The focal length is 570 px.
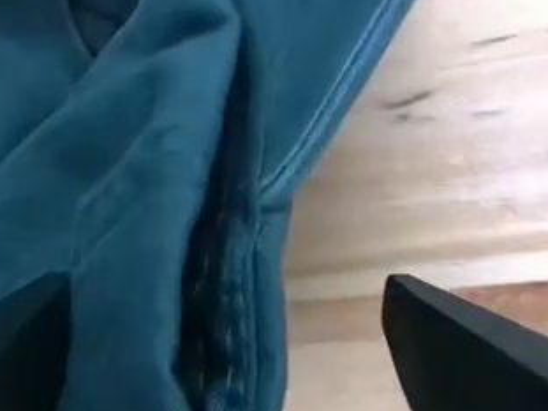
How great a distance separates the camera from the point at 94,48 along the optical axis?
143 millimetres

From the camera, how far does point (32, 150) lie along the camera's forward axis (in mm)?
118

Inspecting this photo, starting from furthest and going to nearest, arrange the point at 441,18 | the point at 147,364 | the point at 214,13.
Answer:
the point at 441,18, the point at 214,13, the point at 147,364

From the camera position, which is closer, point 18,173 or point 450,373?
point 450,373

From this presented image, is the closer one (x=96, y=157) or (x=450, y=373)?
(x=450, y=373)

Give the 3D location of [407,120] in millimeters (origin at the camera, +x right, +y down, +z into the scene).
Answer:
(36, -23, 163)

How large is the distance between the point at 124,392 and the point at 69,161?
5.2 cm

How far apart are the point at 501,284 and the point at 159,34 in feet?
0.383

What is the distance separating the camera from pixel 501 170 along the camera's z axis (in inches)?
6.49

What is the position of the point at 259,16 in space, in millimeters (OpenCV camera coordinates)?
(-3, -36, 109)

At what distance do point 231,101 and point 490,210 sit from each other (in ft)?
0.314

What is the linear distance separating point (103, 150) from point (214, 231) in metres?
0.036

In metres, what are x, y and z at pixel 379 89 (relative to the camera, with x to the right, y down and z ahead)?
(0.028, -0.032, 0.162)

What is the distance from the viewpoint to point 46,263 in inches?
4.45

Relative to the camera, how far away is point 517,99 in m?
0.163

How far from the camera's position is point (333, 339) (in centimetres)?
17.0

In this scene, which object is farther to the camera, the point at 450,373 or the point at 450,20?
the point at 450,20

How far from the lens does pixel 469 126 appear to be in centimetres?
16.3

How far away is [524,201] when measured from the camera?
0.166 meters

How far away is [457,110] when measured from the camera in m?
0.163

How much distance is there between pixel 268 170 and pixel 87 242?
0.121 feet

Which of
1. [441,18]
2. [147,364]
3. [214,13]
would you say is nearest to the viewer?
[147,364]

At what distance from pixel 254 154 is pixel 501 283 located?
10.5 cm
